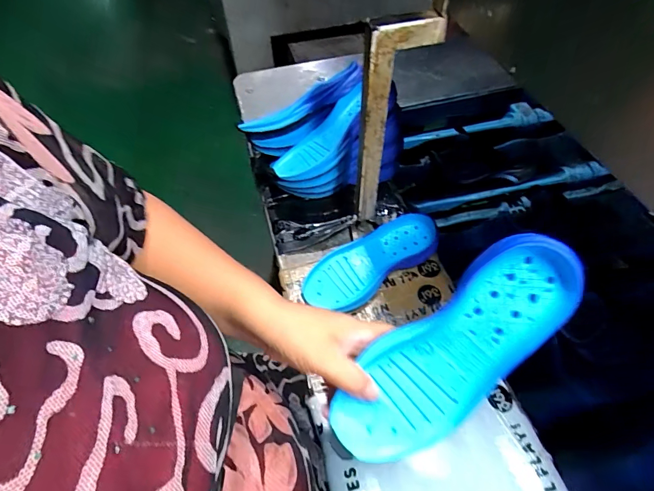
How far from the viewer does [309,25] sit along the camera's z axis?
173.1 centimetres

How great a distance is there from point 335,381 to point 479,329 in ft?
0.402

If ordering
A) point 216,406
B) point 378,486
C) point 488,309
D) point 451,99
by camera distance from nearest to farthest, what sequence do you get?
point 216,406
point 488,309
point 378,486
point 451,99

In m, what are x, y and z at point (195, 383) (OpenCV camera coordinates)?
(-0.075, 0.078, 0.223)

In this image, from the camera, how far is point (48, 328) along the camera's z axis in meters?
0.169

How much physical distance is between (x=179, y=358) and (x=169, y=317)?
27 mm

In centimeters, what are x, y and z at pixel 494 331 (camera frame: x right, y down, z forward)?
(13.4, 6.9, 31.4)

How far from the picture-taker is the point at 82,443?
6.56 inches

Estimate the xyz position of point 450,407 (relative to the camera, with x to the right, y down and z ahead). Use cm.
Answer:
(10.0, 13.2, 31.9)

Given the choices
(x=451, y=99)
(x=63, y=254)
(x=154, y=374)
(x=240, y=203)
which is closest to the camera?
(x=63, y=254)

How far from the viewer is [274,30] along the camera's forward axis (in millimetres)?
1686

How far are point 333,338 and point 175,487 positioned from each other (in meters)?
0.164

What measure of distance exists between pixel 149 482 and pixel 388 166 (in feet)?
1.913

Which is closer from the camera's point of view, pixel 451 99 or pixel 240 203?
pixel 451 99

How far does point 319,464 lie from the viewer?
453 millimetres

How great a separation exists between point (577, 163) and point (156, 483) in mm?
866

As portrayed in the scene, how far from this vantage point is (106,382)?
183 millimetres

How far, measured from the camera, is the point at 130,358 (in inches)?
7.95

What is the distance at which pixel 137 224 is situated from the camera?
0.354 meters

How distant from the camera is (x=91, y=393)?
0.176 m

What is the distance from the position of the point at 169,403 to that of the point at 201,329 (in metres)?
0.049

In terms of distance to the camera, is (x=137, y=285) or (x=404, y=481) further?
(x=404, y=481)

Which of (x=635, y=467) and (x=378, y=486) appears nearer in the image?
(x=378, y=486)
